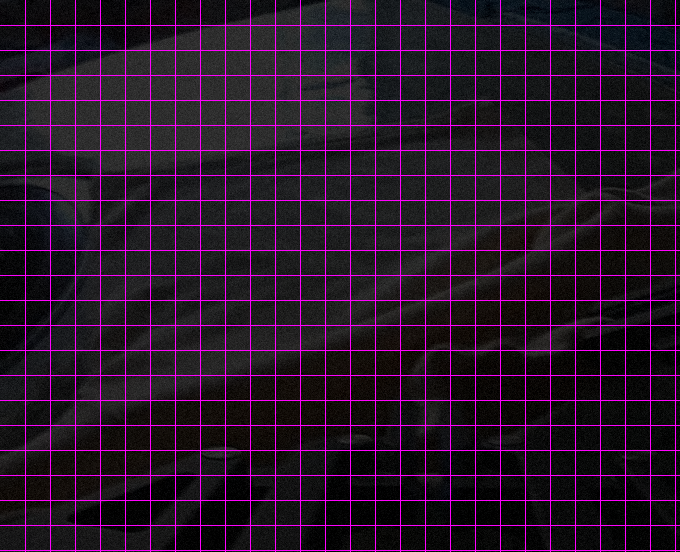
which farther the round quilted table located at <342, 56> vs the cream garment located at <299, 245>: the round quilted table
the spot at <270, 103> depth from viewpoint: 19 inches
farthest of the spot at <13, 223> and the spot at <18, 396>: the spot at <13, 223>
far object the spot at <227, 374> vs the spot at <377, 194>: the spot at <377, 194>
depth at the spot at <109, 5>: 66 inches
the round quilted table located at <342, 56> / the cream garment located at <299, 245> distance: 13 inches
